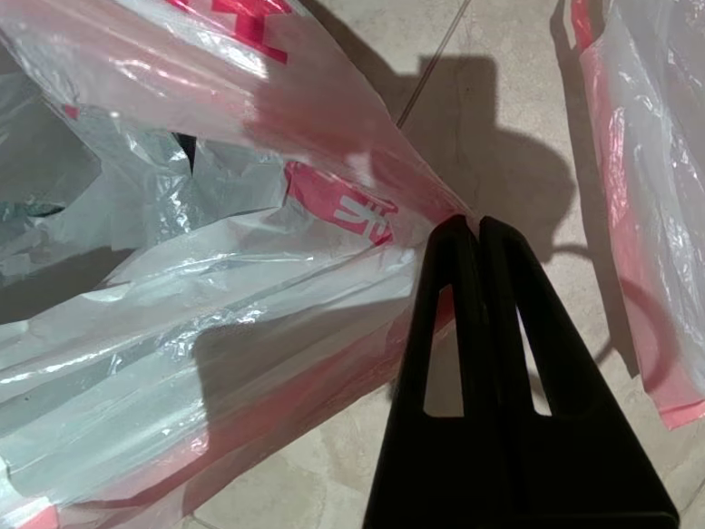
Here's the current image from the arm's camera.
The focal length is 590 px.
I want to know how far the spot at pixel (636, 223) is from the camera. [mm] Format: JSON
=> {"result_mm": 275}
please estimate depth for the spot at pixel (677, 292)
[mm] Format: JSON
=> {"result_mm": 266}
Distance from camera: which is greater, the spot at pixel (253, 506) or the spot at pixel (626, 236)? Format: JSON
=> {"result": "spot at pixel (253, 506)"}
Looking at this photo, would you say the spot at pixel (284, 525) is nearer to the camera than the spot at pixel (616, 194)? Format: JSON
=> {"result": false}
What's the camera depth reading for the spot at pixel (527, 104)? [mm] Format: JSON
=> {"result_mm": 353}
